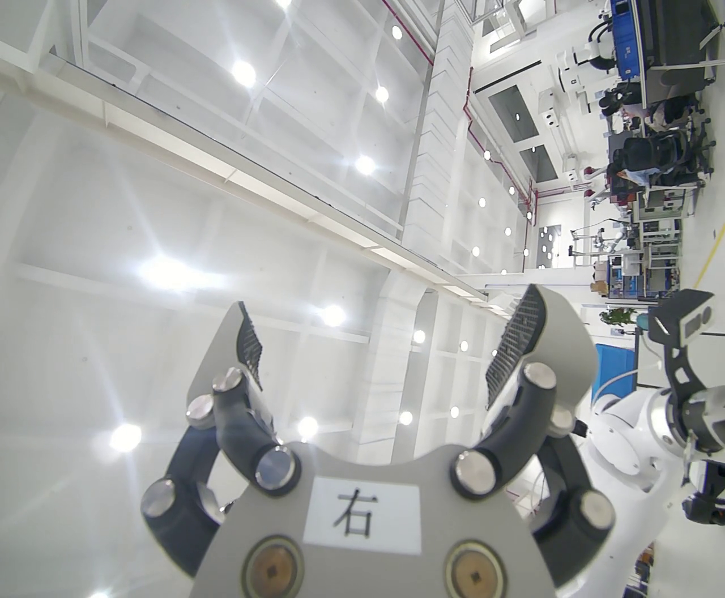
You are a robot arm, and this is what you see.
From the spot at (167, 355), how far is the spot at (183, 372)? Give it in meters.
0.21 m.

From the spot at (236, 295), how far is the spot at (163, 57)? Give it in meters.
2.35 m.

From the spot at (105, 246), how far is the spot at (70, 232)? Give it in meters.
0.25 m.

